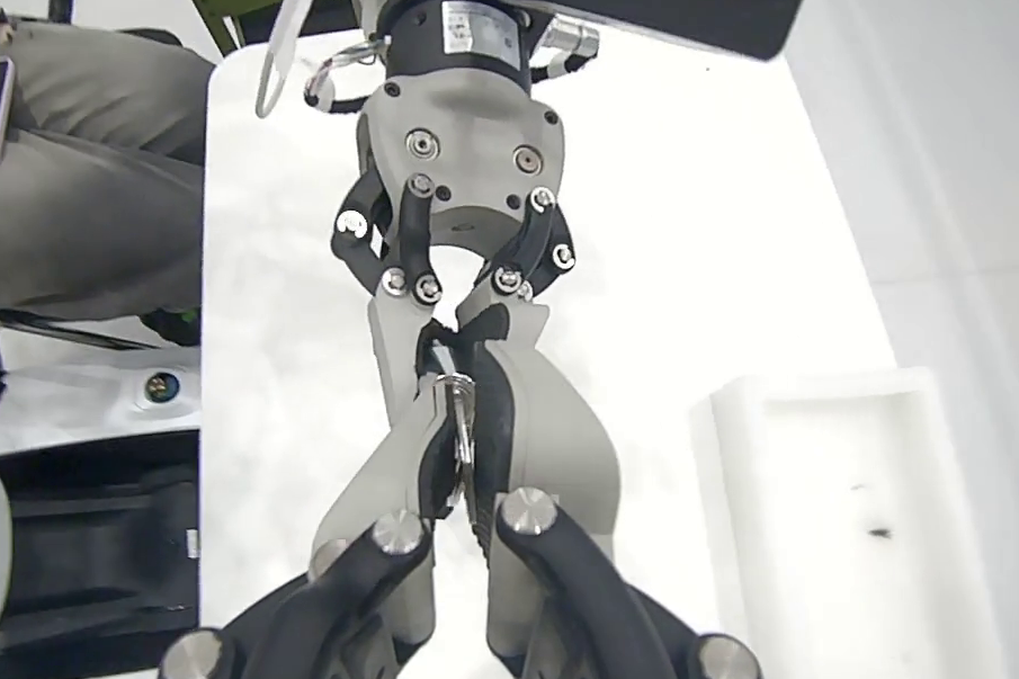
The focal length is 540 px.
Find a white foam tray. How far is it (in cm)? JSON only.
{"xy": [841, 529], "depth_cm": 40.4}
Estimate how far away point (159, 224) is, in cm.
62.4
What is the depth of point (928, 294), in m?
1.104
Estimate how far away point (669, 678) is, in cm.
6.4
